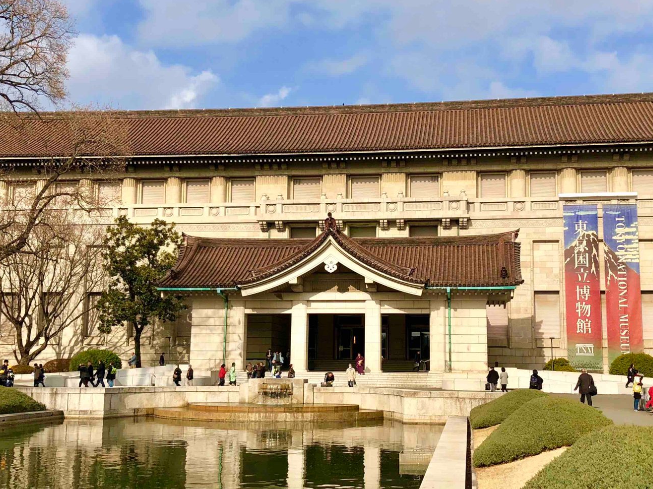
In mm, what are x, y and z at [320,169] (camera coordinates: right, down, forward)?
(-373, -4656, 43780)

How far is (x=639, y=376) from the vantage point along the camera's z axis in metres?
27.7

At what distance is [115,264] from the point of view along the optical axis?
3846 centimetres

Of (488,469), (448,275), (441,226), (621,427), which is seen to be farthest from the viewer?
(441,226)

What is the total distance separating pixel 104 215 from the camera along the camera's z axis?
4455 cm

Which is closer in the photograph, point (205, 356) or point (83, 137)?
point (83, 137)

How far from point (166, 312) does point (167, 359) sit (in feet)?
13.2

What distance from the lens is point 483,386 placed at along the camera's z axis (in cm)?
2902

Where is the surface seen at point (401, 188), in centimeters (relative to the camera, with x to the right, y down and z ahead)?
(462, -340, 4278)

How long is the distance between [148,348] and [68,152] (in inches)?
545

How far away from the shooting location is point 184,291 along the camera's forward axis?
106 feet

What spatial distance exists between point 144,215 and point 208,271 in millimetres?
12008

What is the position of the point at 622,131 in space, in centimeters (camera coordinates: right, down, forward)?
(1760, -674, 4108)

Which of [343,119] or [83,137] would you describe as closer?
[83,137]

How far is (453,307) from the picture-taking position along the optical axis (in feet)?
102

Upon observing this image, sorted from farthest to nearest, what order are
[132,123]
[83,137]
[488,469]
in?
1. [132,123]
2. [83,137]
3. [488,469]

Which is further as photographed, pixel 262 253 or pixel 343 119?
pixel 343 119

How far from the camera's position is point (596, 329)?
123 ft

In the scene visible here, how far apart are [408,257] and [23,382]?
1933 centimetres

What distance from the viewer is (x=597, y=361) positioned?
37.4 meters

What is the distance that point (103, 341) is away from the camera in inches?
1673

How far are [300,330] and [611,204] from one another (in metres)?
19.8

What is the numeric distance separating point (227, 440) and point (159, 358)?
74.4 feet
